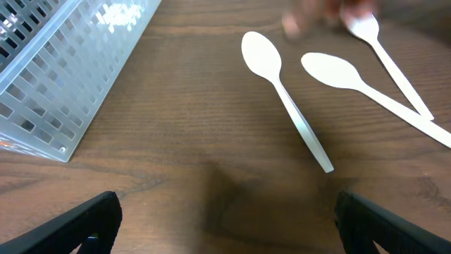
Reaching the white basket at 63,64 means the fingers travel 5.3in to the left, 1.5in up and 4.8in forward.
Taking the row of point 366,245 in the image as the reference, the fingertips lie above it.
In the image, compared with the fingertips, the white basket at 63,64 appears higher.
